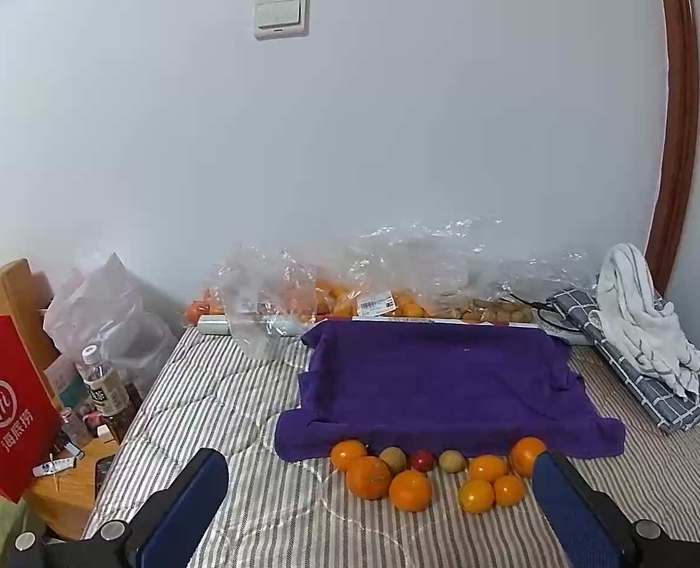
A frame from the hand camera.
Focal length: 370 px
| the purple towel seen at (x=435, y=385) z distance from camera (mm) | 437 |
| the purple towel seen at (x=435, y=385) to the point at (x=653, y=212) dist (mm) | 661 |
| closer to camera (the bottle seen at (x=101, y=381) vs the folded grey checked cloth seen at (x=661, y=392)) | folded grey checked cloth |
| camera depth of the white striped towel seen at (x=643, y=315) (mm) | 416 |
